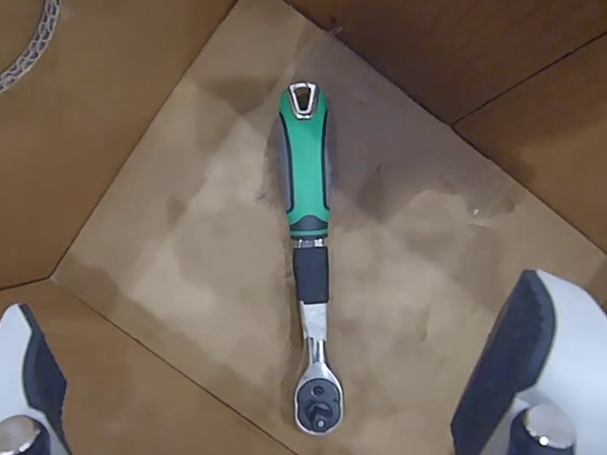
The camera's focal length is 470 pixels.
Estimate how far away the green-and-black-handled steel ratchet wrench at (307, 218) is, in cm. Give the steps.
Actual span: about 20.3 cm
Endpoints: (301, 81), (319, 435)
Span in the image = sqrt((319 - 301)^2 + (435 - 81)^2) = 354 px
Distance = focal length * actual span / span in the image = 470 * 20.3 / 354 = 27.0 cm
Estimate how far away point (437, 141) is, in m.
0.28
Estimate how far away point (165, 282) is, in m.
0.29
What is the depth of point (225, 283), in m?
0.29
